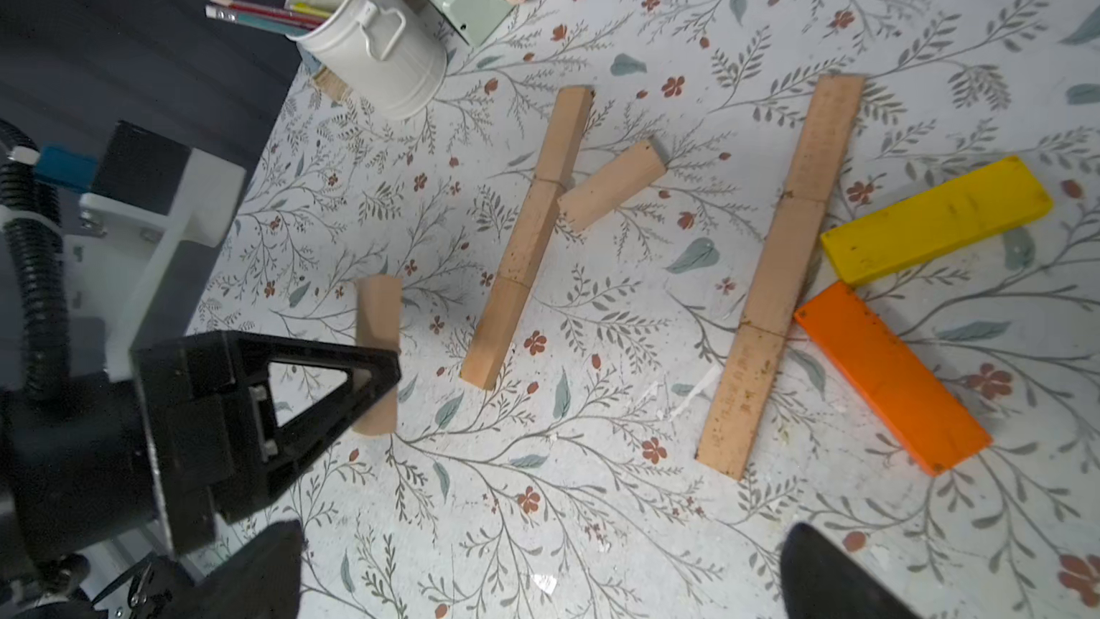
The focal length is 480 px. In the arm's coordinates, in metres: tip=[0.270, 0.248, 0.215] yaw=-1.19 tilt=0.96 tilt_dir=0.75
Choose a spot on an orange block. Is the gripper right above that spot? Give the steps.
Orange block: at (891, 376)
Going straight down, the gripper lands at: (719, 519)
Offset right in the image ≈ 0.090 m
Offset up in the image ≈ 0.061 m
Image right, in the arm's axes = (cos(yaw), sin(yaw)) = (cos(-1.19), sin(-1.19)) = (0.372, -0.928)
Image up, in the arm's axes = (-sin(yaw), cos(yaw)) = (0.928, 0.372)
Move = offset right * image right + offset up * image up = 0.090 * (0.372, -0.928) + 0.061 * (0.928, 0.372) = (0.090, -0.061) m
Goal = tip + move = (0.270, 0.248) + (0.090, -0.061) = (0.360, 0.187) m
Length of the move = sqrt(0.090^2 + (-0.061)^2) = 0.109 m
Lined up (within 0.02 m)? 0.109 >= 0.02, so no
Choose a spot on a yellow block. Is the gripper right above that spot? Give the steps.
Yellow block: at (936, 218)
Going straight down, the gripper lands at: (719, 519)
Offset right in the image ≈ 0.125 m
Offset up in the image ≈ 0.132 m
Image right, in the arm's axes = (cos(yaw), sin(yaw)) = (cos(-1.19), sin(-1.19)) = (0.372, -0.928)
Image up, in the arm's axes = (-sin(yaw), cos(yaw)) = (0.928, 0.372)
Move = offset right * image right + offset up * image up = 0.125 * (0.372, -0.928) + 0.132 * (0.928, 0.372) = (0.169, -0.067) m
Goal = tip + move = (0.270, 0.248) + (0.169, -0.067) = (0.439, 0.181) m
Length of the move = sqrt(0.169^2 + (-0.067)^2) = 0.182 m
Lined up (within 0.02 m)? 0.182 >= 0.02, so no
